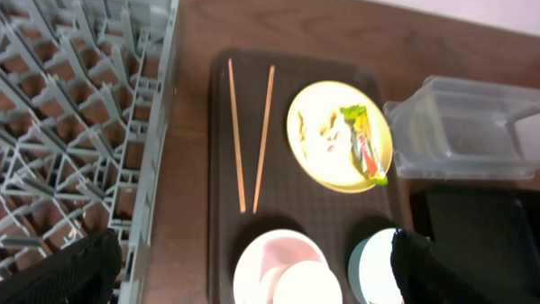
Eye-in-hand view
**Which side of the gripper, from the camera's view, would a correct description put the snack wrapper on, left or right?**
right

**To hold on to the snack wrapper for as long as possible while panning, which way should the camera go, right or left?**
right

